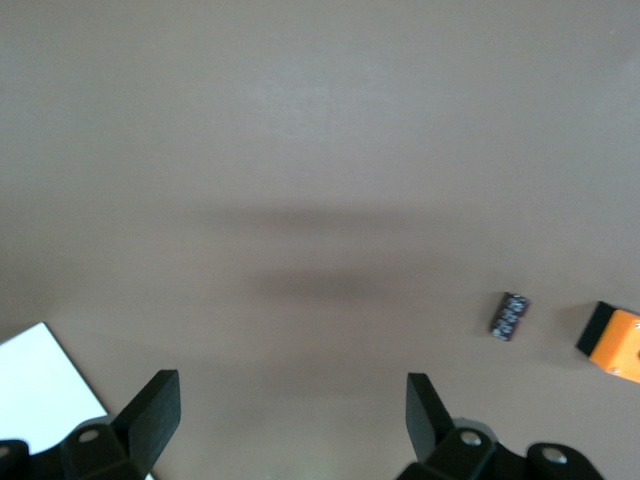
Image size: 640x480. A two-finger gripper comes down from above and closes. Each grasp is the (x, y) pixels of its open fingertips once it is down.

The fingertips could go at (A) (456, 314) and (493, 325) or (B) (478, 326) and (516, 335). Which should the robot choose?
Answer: B

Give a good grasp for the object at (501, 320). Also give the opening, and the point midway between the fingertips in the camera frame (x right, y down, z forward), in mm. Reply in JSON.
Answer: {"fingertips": [[491, 339], [524, 289]], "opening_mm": 82, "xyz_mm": [253, 100, 526]}

